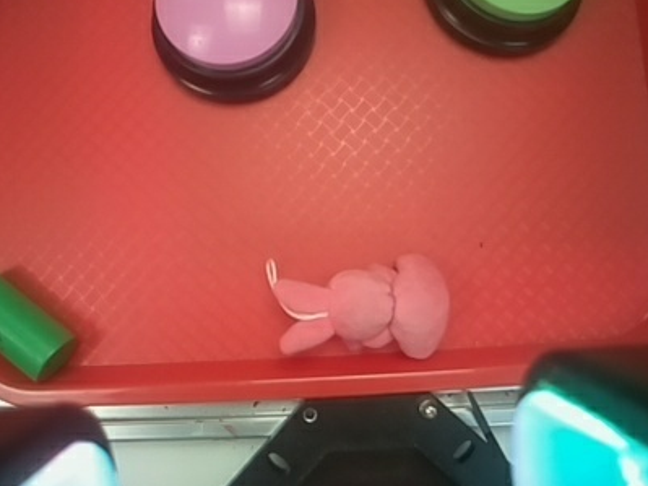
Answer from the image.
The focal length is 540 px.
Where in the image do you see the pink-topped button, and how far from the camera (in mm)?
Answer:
(231, 12), 252 millimeters
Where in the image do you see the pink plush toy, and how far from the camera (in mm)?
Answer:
(375, 306), 249 millimeters
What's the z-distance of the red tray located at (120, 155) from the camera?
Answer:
roughly 287 millimeters
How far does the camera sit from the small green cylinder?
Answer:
roughly 257 millimeters
